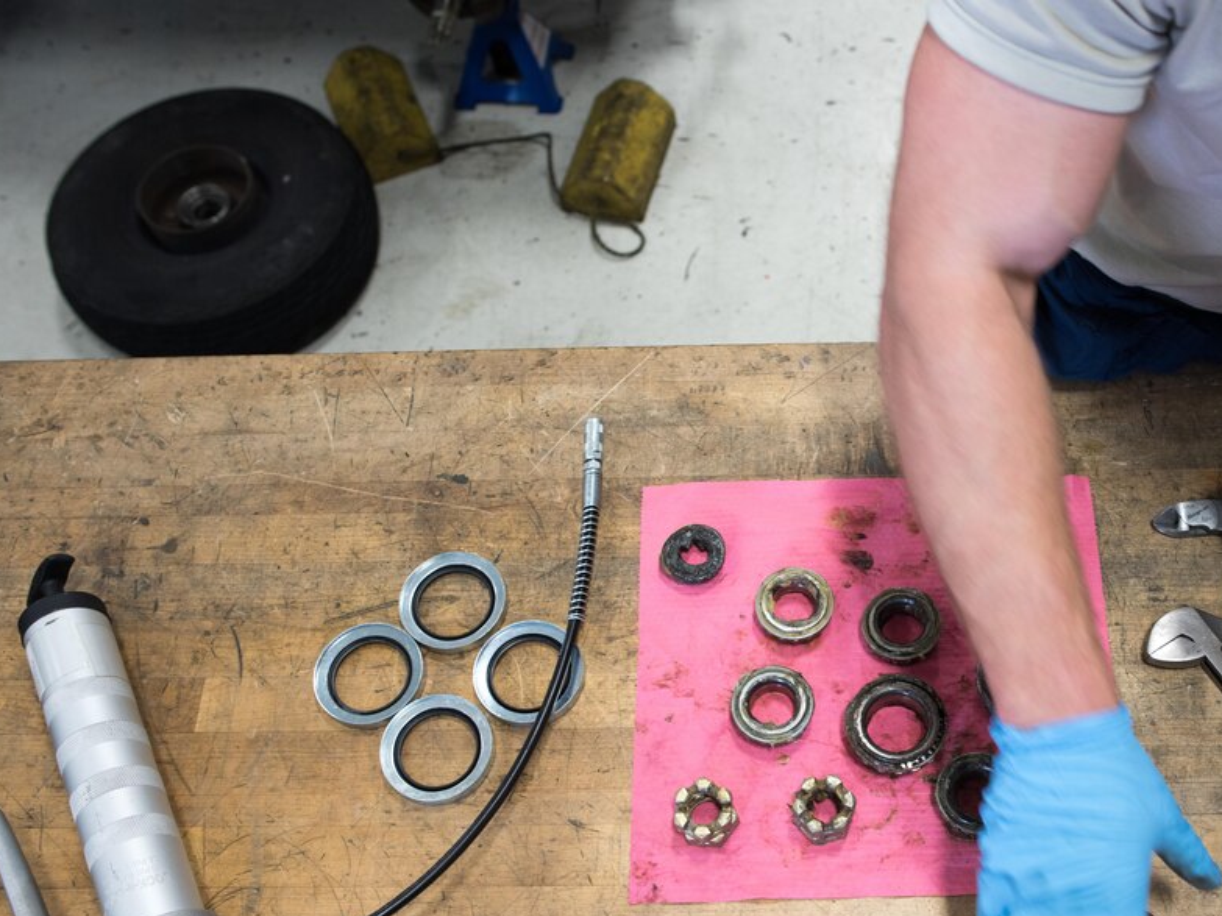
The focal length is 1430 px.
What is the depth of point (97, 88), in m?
1.716
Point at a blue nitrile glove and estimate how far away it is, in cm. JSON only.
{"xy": [1080, 868], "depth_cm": 79.5}
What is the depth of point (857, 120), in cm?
169.5
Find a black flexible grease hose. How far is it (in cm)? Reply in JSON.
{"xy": [503, 790], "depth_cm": 89.0}
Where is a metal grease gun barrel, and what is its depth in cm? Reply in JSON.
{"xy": [103, 756], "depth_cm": 87.6}
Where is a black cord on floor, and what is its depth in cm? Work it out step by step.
Location: (553, 186)
Edge pixels: (459, 141), (642, 250)
Apparent size = √((642 − 459)² + (250 − 141)²) = 213 px
Real size ≈ 24.7 cm
Distance = focal length × real size / apparent size = 1430 × 24.7 / 213 = 165.8 cm
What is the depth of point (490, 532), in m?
0.983
